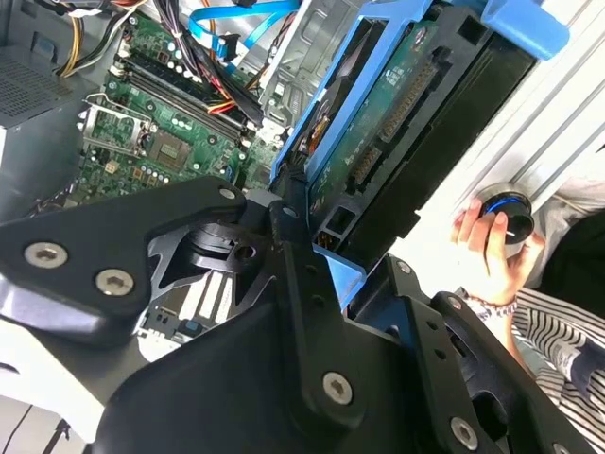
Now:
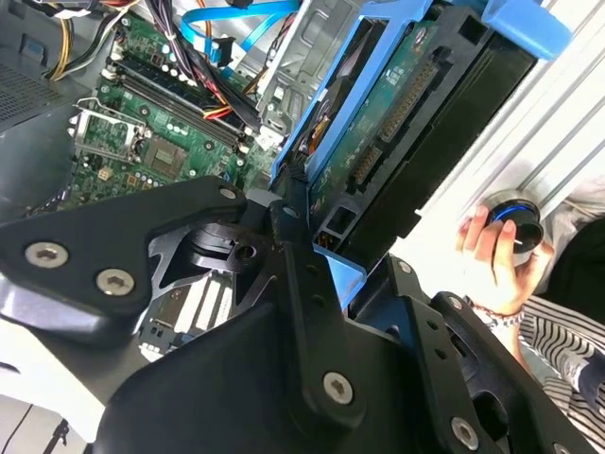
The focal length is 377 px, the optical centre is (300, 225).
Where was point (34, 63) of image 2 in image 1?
[45, 61]
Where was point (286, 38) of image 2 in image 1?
[287, 36]
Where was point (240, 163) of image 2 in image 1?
[242, 156]
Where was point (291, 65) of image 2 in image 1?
[291, 62]
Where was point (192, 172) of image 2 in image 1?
[196, 166]
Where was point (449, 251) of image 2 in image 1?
[444, 242]
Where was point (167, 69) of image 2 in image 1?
[173, 66]
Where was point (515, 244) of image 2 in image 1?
[507, 235]
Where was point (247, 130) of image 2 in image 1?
[249, 125]
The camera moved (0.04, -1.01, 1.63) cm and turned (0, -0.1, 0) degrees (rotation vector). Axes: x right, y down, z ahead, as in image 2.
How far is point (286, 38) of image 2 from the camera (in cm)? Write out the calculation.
Same point in image 1: (287, 36)
Lens distortion: small
Corrected for the turn = (287, 36) rotated by (0, 0.1, 0) degrees = (288, 36)
Disparity in x = 288 - 286 = 2 px, too small to triangulate
Estimated depth ~ 23.9 cm
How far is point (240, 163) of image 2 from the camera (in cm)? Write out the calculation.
Same point in image 1: (242, 156)
Lens distortion: small
Corrected for the turn = (242, 156) rotated by (0, 0.1, 0) degrees = (243, 156)
Disparity in y = 156 - 163 = -7 px, too small to triangulate
Estimated depth ~ 42.2 cm
